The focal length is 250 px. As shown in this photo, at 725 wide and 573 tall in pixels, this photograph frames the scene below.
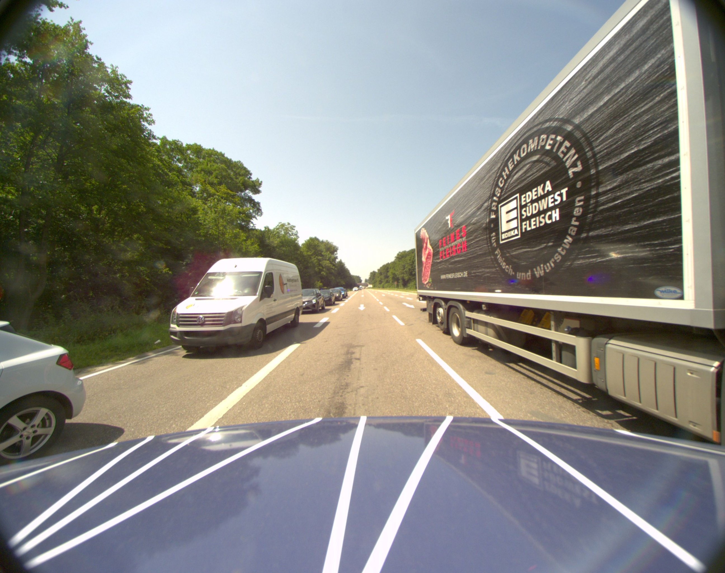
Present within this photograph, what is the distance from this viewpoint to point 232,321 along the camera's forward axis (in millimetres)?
5885

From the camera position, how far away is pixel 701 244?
1688 millimetres

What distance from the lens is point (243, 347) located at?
6034 mm

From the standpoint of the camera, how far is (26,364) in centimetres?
251

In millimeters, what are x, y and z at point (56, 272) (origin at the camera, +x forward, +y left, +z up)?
(12482, 15079, 847)

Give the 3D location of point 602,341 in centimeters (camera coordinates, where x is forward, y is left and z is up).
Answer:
(325, -305, -66)

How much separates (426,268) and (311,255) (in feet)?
168

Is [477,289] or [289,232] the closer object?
[477,289]

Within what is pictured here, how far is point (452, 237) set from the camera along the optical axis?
598 centimetres

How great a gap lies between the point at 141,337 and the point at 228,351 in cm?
461

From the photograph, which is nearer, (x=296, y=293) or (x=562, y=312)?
(x=562, y=312)

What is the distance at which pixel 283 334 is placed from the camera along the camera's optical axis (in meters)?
9.47

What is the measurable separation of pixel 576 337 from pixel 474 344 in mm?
2405

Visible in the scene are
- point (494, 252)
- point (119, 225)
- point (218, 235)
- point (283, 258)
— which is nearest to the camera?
point (494, 252)

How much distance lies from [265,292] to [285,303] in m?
1.27

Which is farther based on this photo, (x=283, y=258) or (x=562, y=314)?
(x=283, y=258)

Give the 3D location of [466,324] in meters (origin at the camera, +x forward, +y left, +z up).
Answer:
(5.65, -2.29, -0.79)

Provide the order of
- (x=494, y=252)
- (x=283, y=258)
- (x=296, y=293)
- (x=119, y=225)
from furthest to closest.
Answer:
(x=283, y=258)
(x=119, y=225)
(x=296, y=293)
(x=494, y=252)

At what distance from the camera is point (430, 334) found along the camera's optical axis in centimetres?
853

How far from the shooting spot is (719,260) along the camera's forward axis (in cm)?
159

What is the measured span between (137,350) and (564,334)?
9920 millimetres

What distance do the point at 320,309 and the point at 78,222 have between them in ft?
44.9

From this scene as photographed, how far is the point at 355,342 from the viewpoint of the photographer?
7.70 meters
